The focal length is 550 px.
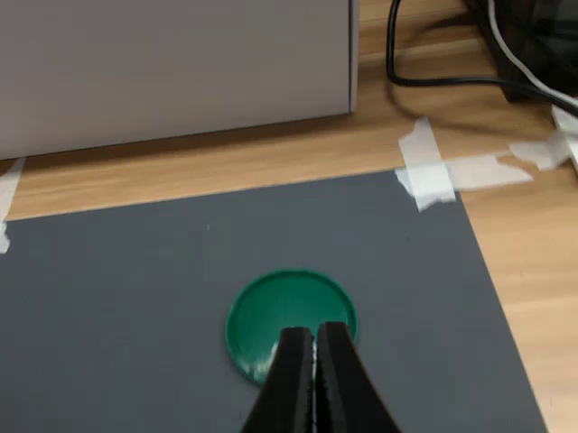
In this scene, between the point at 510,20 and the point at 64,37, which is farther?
the point at 510,20

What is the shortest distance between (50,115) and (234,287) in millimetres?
214

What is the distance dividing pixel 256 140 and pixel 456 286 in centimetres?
21.0

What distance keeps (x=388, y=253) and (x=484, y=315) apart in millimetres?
76

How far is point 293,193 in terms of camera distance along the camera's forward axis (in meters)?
0.44

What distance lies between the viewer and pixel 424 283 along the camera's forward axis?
0.38 metres

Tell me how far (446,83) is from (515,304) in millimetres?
190

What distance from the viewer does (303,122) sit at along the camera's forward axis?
0.48 m

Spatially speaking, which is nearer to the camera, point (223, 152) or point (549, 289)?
point (549, 289)

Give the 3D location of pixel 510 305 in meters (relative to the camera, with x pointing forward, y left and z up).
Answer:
(0.361, -0.144, -0.058)

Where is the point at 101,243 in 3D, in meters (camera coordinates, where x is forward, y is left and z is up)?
(0.428, 0.146, -0.021)

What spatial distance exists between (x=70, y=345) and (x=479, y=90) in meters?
0.39

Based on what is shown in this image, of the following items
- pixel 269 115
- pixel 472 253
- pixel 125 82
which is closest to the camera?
pixel 472 253

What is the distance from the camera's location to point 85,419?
34.6cm

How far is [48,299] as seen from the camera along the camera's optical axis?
0.40 metres

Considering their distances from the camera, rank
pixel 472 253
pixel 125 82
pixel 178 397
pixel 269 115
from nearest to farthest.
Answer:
pixel 178 397 < pixel 472 253 < pixel 125 82 < pixel 269 115

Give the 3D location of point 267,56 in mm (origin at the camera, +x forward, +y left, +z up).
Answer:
(426, 17, 124)

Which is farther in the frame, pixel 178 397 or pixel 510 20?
pixel 510 20

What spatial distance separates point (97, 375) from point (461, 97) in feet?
1.20

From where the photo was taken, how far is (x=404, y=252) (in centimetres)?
39.3

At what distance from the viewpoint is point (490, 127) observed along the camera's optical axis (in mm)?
458

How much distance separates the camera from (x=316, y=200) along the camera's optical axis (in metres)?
0.43

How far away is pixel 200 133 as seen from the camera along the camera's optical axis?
489 mm
